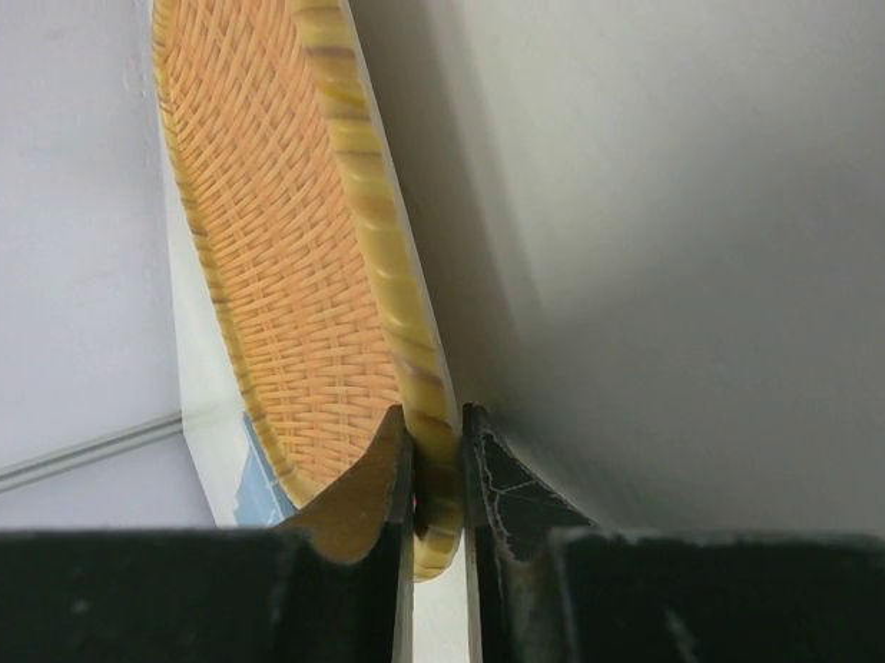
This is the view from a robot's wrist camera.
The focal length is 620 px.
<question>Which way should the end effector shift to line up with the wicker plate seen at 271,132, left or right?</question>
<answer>Easy: left.</answer>
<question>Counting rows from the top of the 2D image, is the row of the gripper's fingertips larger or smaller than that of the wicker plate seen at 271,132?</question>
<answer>The row number is larger for the gripper's fingertips.</answer>
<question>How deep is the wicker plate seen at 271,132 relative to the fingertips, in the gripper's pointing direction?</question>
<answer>It's 9.6 centimetres.</answer>
